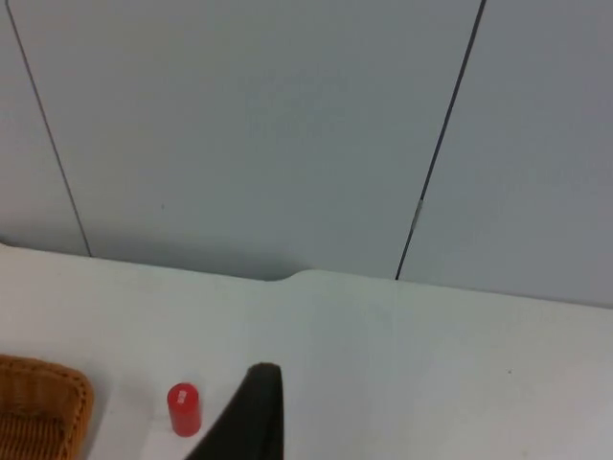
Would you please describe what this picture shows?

A white surface in front of grey panels holds a small red cylinder and a partly visible brown woven basket, with a dark gripper part at the bottom edge.

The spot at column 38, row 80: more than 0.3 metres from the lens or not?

Yes.

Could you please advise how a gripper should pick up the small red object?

Close the fingers gently around its sides, keeping clear of the table surface.

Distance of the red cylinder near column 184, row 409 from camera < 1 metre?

Yes.

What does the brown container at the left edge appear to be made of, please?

It appears to be made of a woven material, such as wicker.

